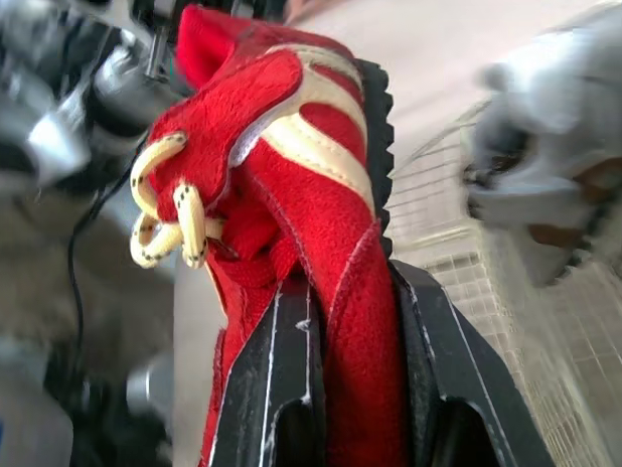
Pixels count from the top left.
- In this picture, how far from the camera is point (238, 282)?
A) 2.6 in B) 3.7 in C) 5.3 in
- B) 3.7 in
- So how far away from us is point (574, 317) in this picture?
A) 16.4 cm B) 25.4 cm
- B) 25.4 cm
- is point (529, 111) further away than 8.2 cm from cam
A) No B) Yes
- B) Yes
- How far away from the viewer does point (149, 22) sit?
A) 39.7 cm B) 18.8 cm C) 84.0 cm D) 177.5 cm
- B) 18.8 cm
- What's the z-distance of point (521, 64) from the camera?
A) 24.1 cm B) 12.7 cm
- B) 12.7 cm
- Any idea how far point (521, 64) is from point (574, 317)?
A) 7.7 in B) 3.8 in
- A) 7.7 in
